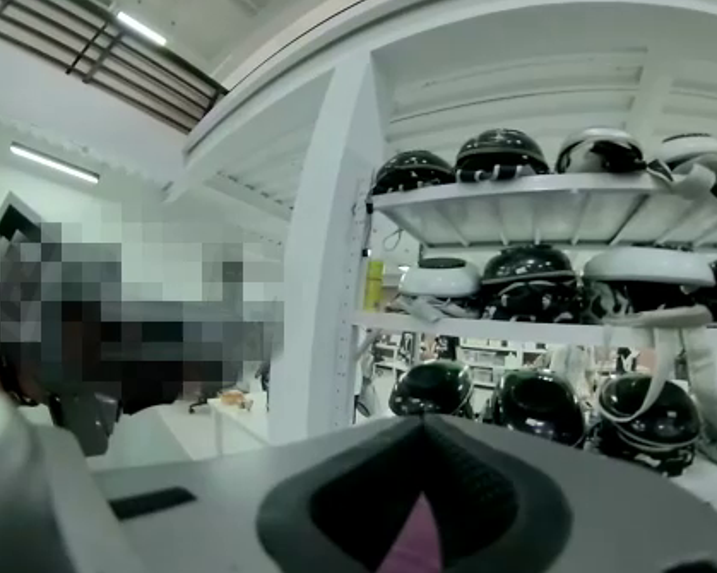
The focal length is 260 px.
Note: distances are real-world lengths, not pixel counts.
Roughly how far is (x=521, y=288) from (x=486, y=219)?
1.517ft

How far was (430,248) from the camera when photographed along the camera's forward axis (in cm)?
136.6

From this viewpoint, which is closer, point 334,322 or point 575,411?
point 575,411

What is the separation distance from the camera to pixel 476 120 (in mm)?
1510

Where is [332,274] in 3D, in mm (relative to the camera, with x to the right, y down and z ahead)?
(-88, -41, 897)

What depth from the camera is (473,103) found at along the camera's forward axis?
1.379 m

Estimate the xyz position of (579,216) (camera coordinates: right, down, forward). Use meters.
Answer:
(0.774, -0.261, 0.689)

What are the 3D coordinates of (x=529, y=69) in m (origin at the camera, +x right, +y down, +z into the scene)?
(0.895, -1.275, 0.994)

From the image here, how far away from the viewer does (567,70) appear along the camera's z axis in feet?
2.907

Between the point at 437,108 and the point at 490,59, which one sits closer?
the point at 490,59

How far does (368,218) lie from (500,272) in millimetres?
505

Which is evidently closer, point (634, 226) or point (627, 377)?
point (627, 377)

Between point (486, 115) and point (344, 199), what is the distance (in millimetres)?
1345

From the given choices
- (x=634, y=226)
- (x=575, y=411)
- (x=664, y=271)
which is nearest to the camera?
(x=664, y=271)

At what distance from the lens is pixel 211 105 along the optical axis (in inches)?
108.62

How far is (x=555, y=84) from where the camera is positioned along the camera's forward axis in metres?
1.004

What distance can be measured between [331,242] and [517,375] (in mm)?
798

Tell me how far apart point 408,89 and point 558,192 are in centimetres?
137.9

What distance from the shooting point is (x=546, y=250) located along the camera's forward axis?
596 mm

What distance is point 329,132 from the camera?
987 mm

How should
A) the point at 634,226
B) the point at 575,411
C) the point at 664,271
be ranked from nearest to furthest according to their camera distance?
1. the point at 664,271
2. the point at 575,411
3. the point at 634,226

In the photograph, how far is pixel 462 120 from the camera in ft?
5.070

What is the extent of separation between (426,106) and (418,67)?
0.588 meters
